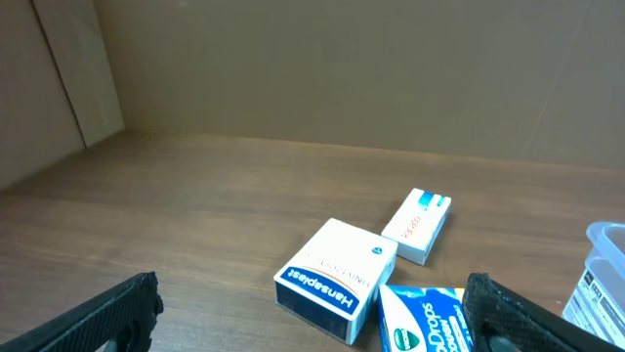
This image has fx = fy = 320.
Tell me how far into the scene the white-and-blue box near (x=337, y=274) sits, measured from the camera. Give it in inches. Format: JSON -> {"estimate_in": 11.2}
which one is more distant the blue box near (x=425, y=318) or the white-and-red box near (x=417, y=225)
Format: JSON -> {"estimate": "white-and-red box"}
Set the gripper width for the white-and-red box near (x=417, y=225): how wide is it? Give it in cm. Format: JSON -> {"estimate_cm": 5.4}
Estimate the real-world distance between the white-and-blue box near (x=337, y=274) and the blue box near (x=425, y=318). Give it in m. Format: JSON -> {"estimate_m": 0.080}
